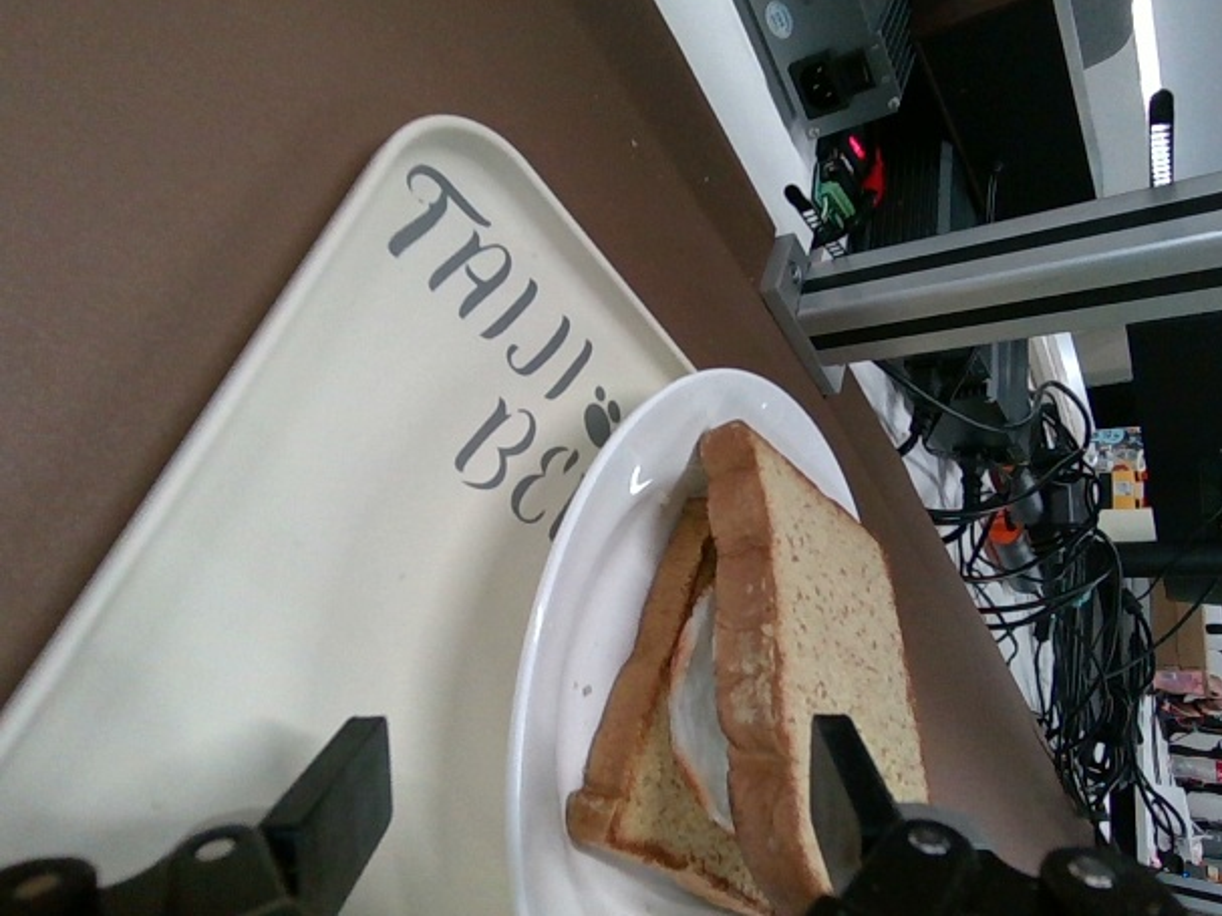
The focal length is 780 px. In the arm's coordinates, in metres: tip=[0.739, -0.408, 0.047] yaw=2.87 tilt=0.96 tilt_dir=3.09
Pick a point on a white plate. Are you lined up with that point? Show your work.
White plate: at (625, 512)
Going straight down, the gripper lands at: (507, 717)
Offset right in the image ≈ 0.057 m
Offset up in the image ≈ 0.048 m
Image right, in the arm's axes = (cos(yaw), sin(yaw)) = (cos(2.87), sin(2.87)) = (-0.963, 0.268)
Image up, in the arm's axes = (-sin(yaw), cos(yaw)) = (-0.268, -0.963)
Move = offset right * image right + offset up * image up = 0.057 * (-0.963, 0.268) + 0.048 * (-0.268, -0.963) = (-0.068, -0.031) m
Goal = tip + move = (0.739, -0.408) + (-0.068, -0.031) = (0.671, -0.439) m
Distance to move = sqrt((-0.068)^2 + (-0.031)^2) = 0.075 m
Lined up (within 0.02 m)? 0.075 >= 0.02, so no
